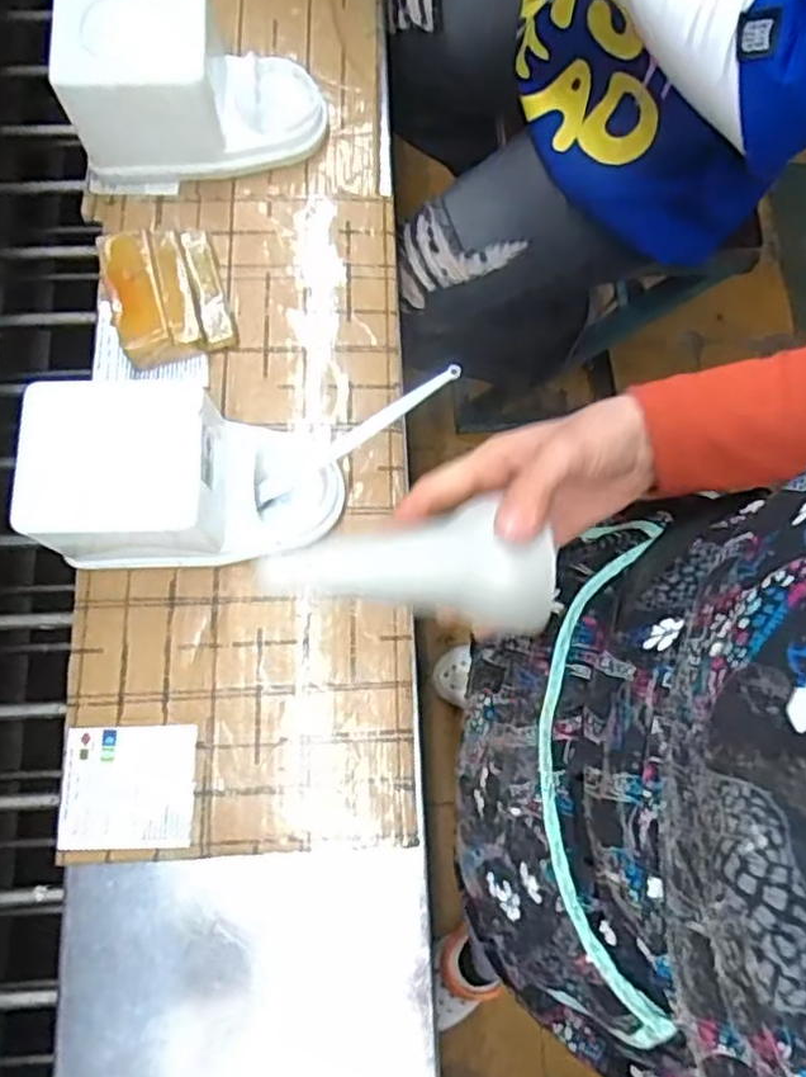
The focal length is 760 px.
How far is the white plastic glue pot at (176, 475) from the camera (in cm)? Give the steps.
Opposite edges: (13, 479), (346, 481)
Real span ≈ 22.0 cm
Span in the image = √((346 - 13)² + (481 - 479)²) = 333 px
Depth = focal length · real span / span in the image = 760 · 22.0 / 333 = 50.2 cm
